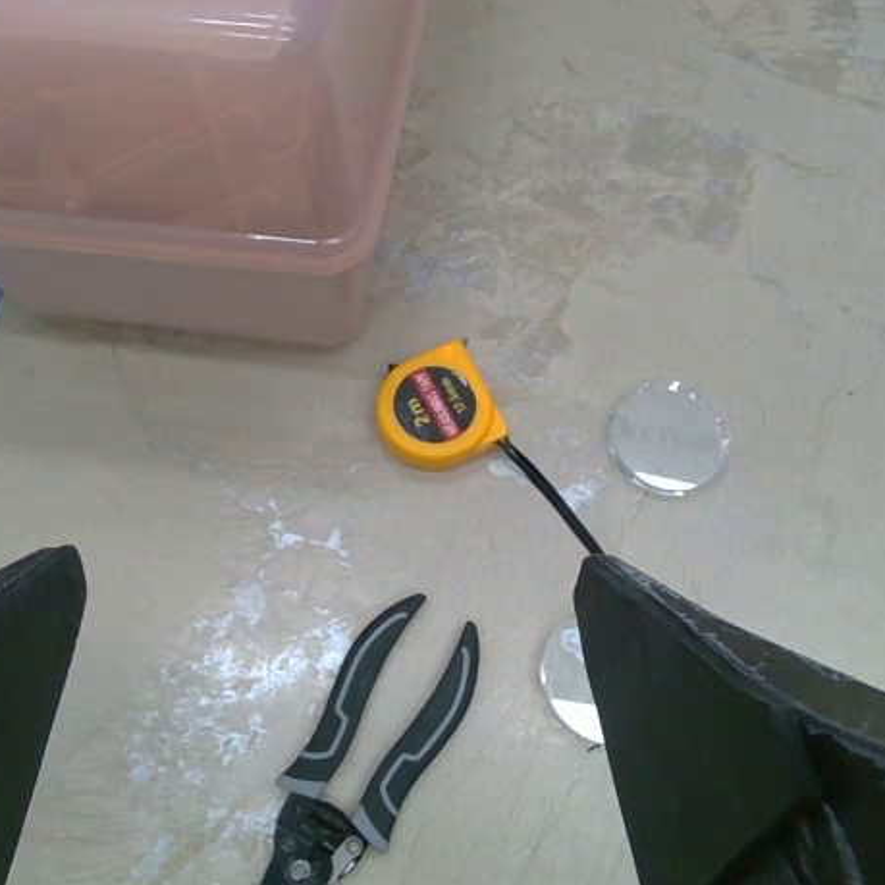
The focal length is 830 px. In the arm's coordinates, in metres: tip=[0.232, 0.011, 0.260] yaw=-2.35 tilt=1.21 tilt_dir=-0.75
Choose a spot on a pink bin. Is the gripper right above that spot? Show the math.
Pink bin: at (122, 122)
Where the gripper would land: (384, 684)
Gap right in the picture ≈ -0.084 m
Gap up in the picture ≈ 0.172 m
Picture right, in the arm's axes = (cos(yaw), sin(yaw)) = (cos(-2.35), sin(-2.35)) = (-0.703, -0.711)
Picture up, in the arm's axes = (-sin(yaw), cos(yaw)) = (0.711, -0.703)
Move = gap right × picture right + gap up × picture up = -0.084 × (-0.703, -0.711) + 0.172 × (0.711, -0.703) = (0.181, -0.061) m
Target = tip + move = (0.232, 0.011) + (0.181, -0.061) = (0.413, -0.050) m
Length of the move = √(0.181² + (-0.061)²) = 0.191 m
Lined up (within 0.02 m)? 0.191 ≥ 0.02, so no
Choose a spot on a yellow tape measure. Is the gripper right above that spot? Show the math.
Yellow tape measure: at (440, 421)
Where the gripper would land: (384, 684)
Gap right in the picture ≈ 0.028 m
Gap up in the picture ≈ 0.121 m
Picture right, in the arm's axes = (cos(yaw), sin(yaw)) = (cos(-2.35), sin(-2.35)) = (-0.703, -0.711)
Picture up, in the arm's axes = (-sin(yaw), cos(yaw)) = (0.711, -0.703)
Move = gap right × picture right + gap up × picture up = 0.028 × (-0.703, -0.711) + 0.121 × (0.711, -0.703) = (0.066, -0.105) m
Target = tip + move = (0.232, 0.011) + (0.066, -0.105) = (0.298, -0.094) m
Length of the move = √(0.066² + (-0.105)²) = 0.124 m
Lined up (within 0.02 m)? 0.124 ≥ 0.02, so no
